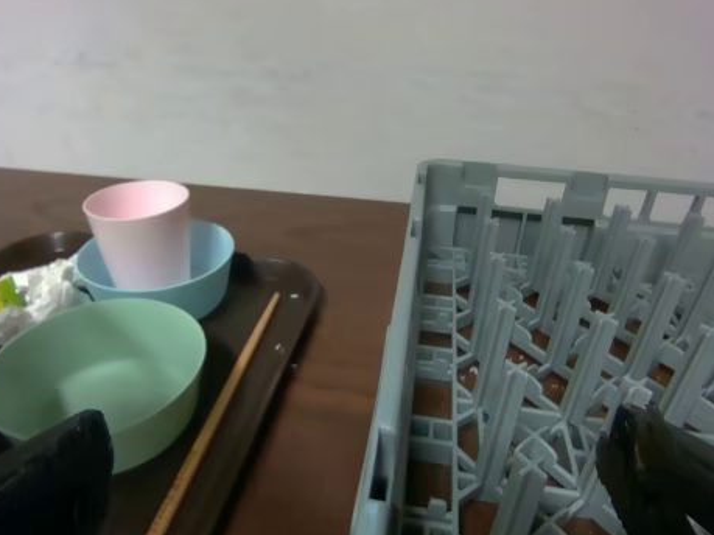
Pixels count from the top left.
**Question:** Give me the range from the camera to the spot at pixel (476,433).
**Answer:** 29.7 cm

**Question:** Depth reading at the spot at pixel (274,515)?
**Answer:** 25.8 cm

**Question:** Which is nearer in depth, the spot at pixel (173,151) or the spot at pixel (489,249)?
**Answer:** the spot at pixel (489,249)

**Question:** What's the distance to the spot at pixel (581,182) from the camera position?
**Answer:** 42.7 cm

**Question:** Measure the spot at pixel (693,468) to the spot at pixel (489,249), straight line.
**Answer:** 36.8 cm

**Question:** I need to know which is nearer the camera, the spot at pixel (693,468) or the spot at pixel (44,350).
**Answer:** the spot at pixel (693,468)

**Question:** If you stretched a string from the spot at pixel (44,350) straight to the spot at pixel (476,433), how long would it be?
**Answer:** 26.5 cm

